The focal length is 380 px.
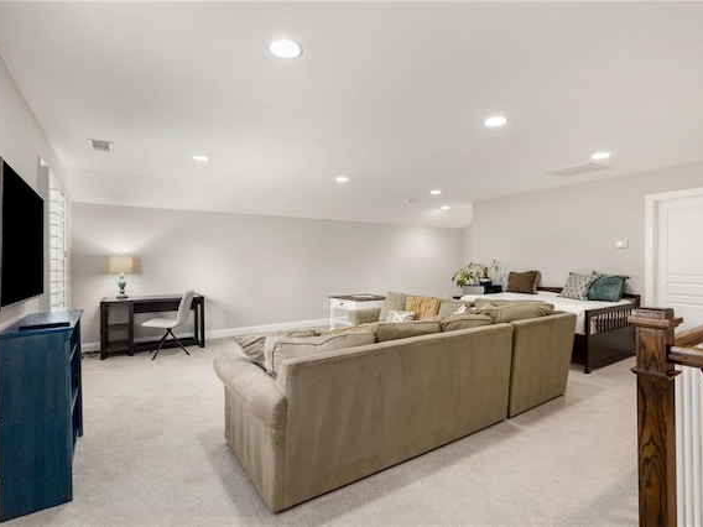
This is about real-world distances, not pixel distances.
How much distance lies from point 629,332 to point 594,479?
131 inches

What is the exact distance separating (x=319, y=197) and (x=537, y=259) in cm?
371

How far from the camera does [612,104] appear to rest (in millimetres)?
2683

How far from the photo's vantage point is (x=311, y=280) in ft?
23.2

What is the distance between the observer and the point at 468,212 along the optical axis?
8.32m

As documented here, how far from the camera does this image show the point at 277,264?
22.0ft

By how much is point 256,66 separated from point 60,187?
3012 millimetres

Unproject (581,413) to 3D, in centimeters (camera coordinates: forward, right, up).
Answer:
(304, 187, -122)

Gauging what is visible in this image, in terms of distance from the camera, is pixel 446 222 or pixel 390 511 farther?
pixel 446 222

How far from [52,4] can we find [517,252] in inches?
250

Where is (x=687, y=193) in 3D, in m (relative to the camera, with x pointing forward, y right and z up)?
(4.46, 4.05, 0.84)

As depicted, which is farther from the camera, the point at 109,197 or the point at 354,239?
the point at 354,239

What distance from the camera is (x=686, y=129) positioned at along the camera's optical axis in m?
3.22

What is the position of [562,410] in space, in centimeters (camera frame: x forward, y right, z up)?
(312, 176, -122)

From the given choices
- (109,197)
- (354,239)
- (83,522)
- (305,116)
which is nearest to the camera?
(83,522)

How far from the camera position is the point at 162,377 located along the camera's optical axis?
414 centimetres

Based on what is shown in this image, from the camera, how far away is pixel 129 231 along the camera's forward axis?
5.49m

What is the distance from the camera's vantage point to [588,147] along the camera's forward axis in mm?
3717

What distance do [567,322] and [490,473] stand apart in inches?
68.5

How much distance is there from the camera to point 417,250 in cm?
854

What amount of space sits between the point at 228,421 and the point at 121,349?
11.4 feet

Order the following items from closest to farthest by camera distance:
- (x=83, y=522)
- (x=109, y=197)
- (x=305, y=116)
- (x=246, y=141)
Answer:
(x=83, y=522) < (x=305, y=116) < (x=246, y=141) < (x=109, y=197)

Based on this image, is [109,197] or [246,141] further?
[109,197]
